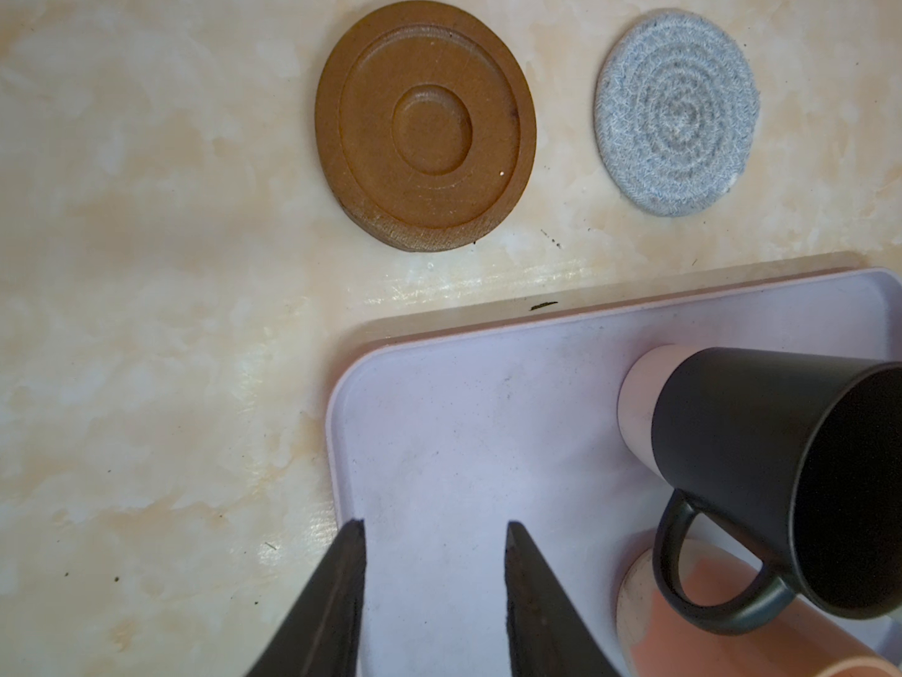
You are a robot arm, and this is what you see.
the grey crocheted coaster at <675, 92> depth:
23.4 cm
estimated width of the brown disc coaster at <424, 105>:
10.8 cm
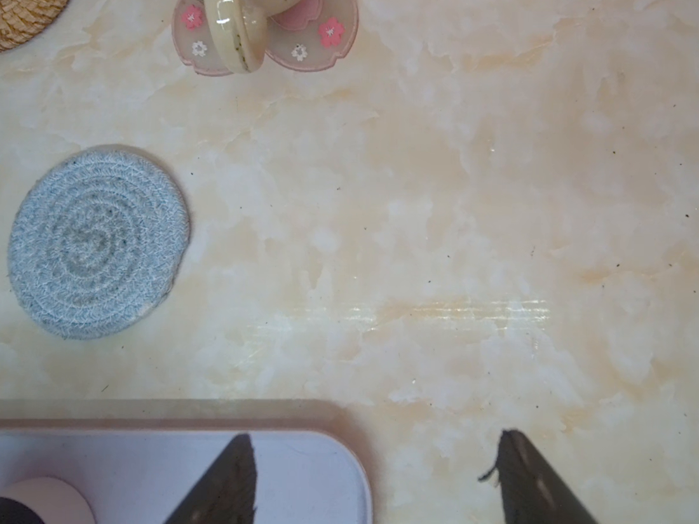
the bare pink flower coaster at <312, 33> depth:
27.1 cm
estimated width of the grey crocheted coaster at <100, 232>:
10.6 cm
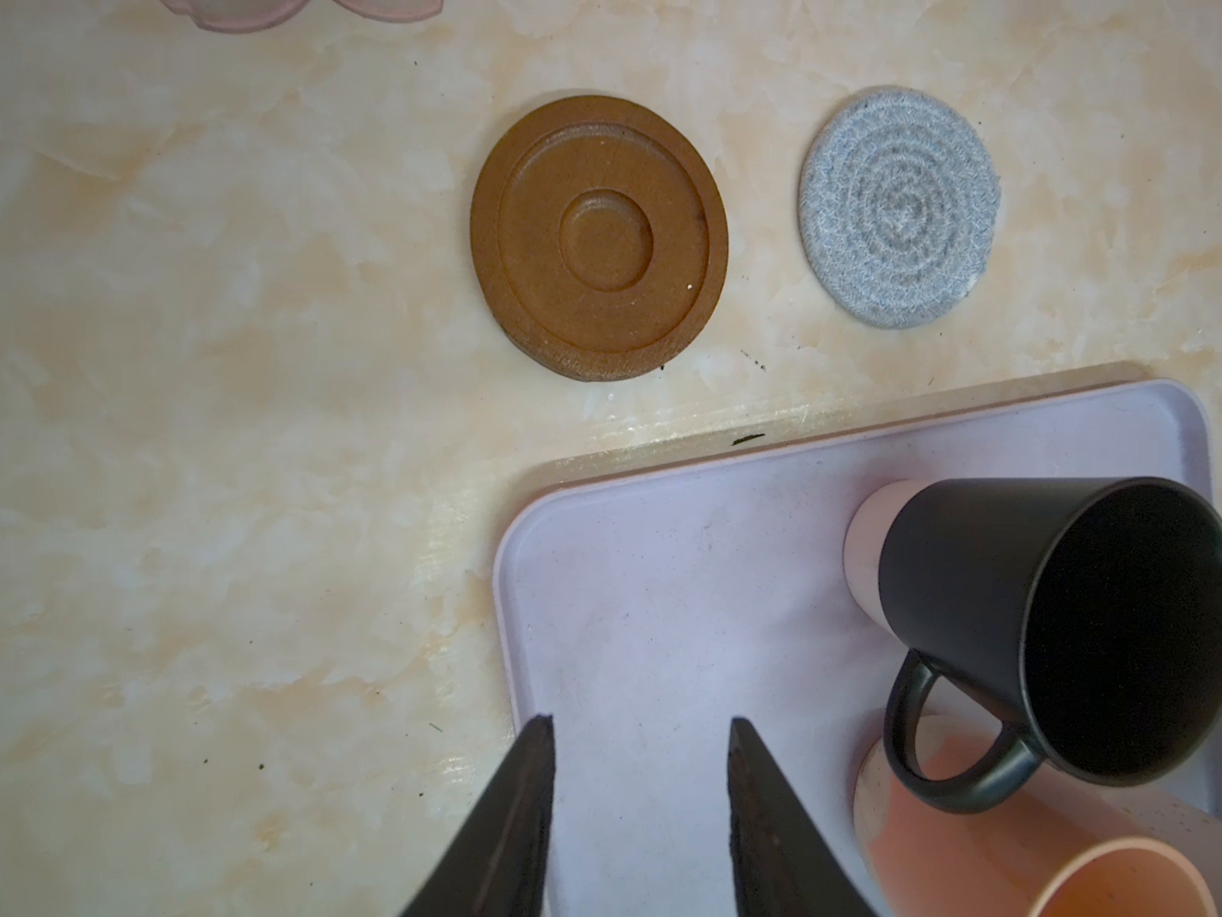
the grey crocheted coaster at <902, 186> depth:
24.6 cm
